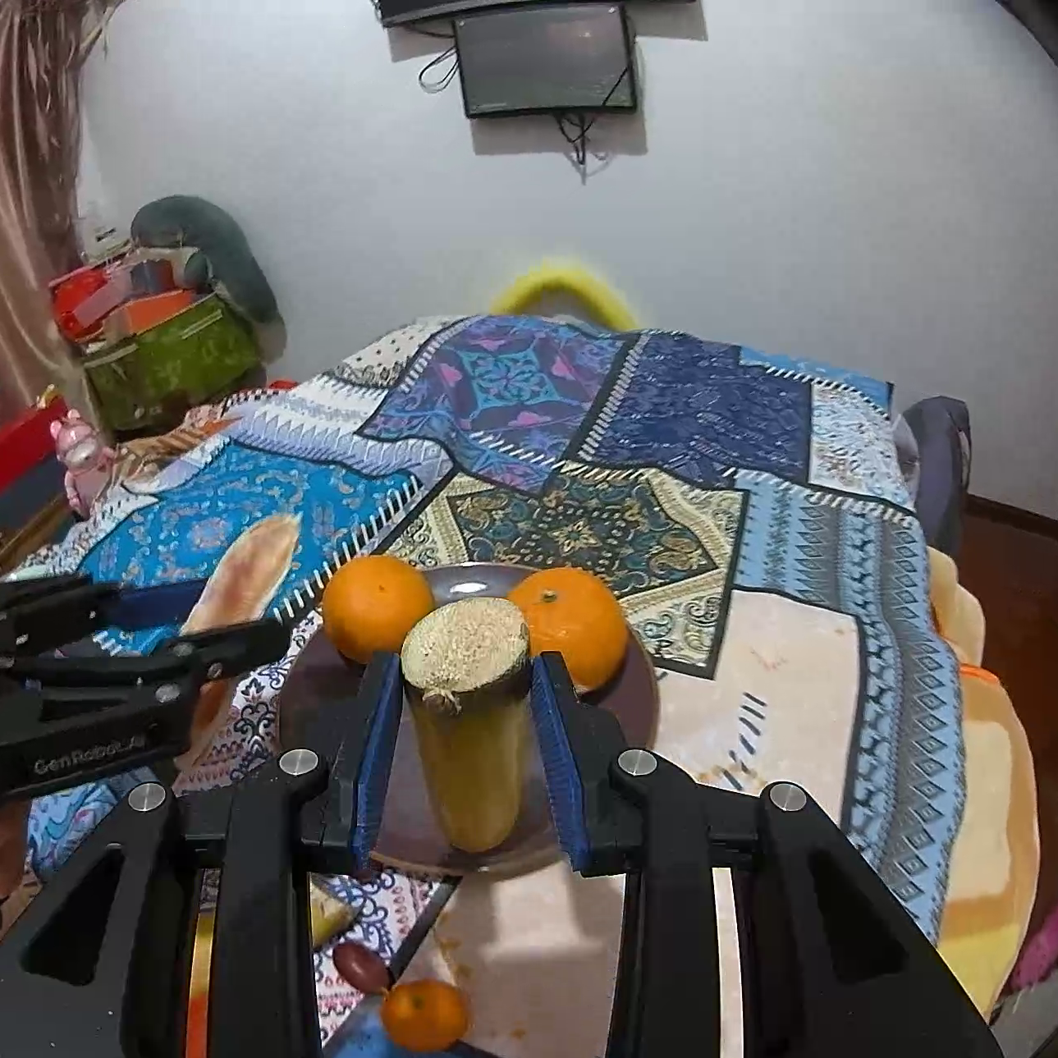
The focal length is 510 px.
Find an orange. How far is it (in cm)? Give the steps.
Location: (377, 597)
Endpoints: (337, 649), (406, 563)
Span in pixels = √((406 - 337)² + (649 - 563)²) = 110 px
Real span ≈ 6.1 cm
Distance from the camera = focal length · real span / span in pixels = 510 · 6.1 / 110 = 28.3 cm
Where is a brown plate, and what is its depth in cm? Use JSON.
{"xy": [409, 842], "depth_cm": 18.9}
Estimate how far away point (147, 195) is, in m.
1.232
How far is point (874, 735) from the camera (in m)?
0.191
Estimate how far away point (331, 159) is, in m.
1.065
